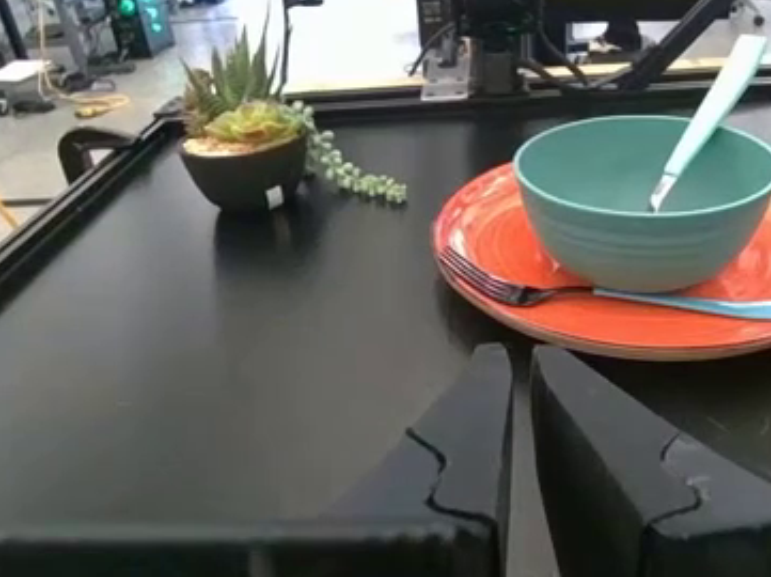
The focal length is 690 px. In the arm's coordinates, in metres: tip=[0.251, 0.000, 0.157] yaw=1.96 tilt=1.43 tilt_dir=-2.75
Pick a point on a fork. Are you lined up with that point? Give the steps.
Fork: at (628, 298)
Where the gripper would land if lowered vertically: below the image
Gap right in the image ≈ 0.077 m
Gap up in the image ≈ 0.257 m
Image right, in the arm's axes = (cos(yaw), sin(yaw)) = (cos(1.96), sin(1.96)) = (-0.379, 0.925)
Image up, in the arm's axes = (-sin(yaw), cos(yaw)) = (-0.925, -0.379)
Move = gap right × image right + gap up × image up = 0.077 × (-0.379, 0.925) + 0.257 × (-0.925, -0.379) = (-0.267, -0.026) m
New position = tip + move = (0.251, 0.000) + (-0.267, -0.026) = (-0.016, -0.026) m
Distance to move = √((-0.267)² + (-0.026)²) = 0.268 m
Lined up (within 0.02 m)? 0.268 ≥ 0.02, so no
